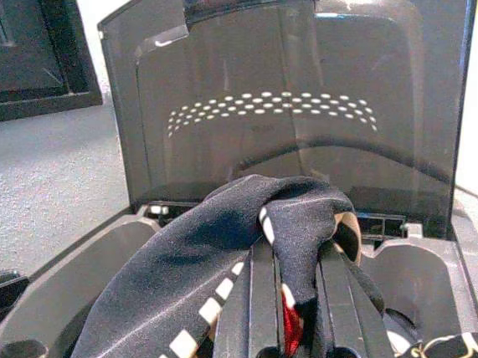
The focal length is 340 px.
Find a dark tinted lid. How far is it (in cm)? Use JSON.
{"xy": [341, 92], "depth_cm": 36.0}
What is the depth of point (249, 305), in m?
0.074
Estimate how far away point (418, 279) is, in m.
0.339
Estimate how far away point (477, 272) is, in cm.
28.7
